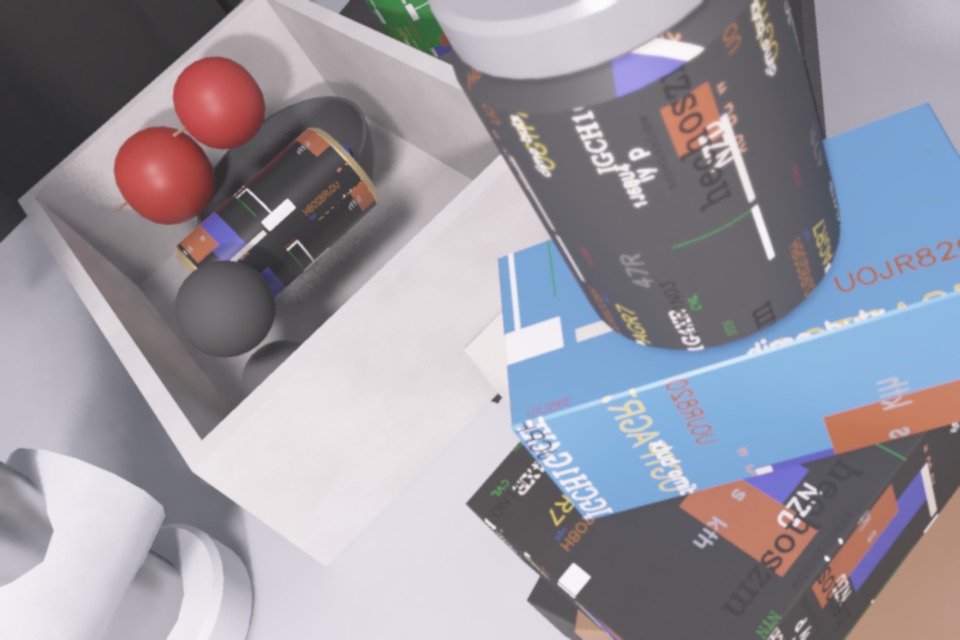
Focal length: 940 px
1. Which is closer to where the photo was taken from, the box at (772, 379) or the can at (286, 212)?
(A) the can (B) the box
B
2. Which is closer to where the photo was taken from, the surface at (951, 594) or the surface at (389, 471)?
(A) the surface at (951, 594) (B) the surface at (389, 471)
A
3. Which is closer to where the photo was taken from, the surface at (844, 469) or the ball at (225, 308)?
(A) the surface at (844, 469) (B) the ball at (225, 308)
A
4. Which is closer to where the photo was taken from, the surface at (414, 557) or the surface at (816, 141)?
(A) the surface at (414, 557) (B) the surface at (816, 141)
B
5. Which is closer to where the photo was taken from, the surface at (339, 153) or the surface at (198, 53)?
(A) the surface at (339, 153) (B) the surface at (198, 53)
A
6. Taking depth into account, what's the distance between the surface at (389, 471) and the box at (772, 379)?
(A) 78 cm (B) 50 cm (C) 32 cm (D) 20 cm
C
